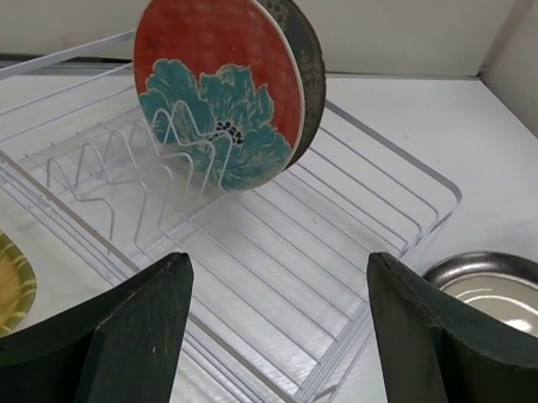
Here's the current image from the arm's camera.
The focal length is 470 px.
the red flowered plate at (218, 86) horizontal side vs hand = Left.
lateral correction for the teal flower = Left: 0.073m.
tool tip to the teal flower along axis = 0.304m.
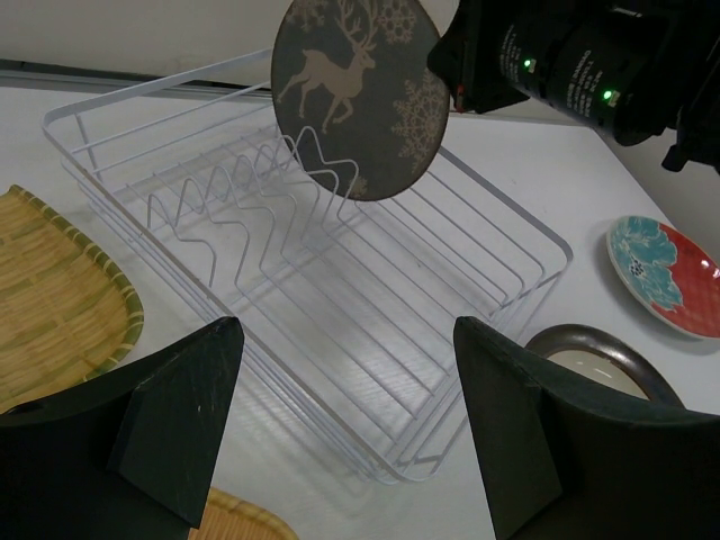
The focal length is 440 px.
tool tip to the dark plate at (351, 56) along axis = 0.336m.
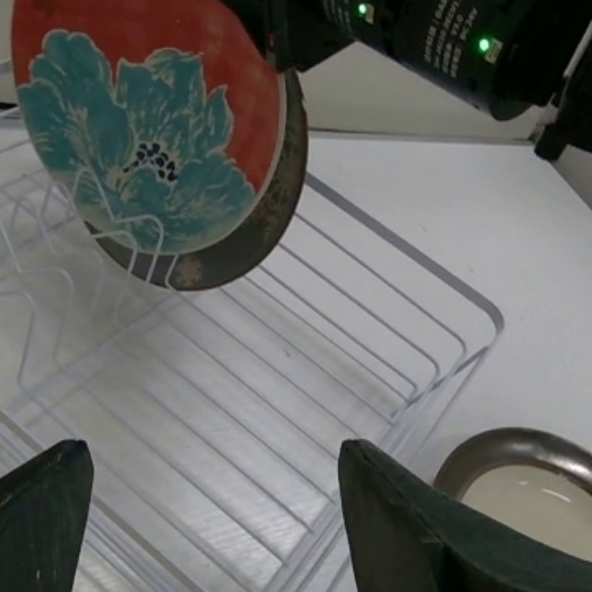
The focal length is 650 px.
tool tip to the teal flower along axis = 0.308m.
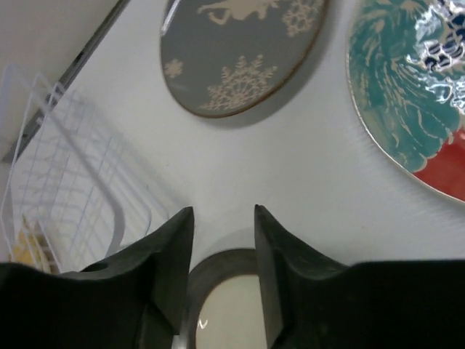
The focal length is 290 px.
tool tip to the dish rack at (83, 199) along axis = 0.204m.
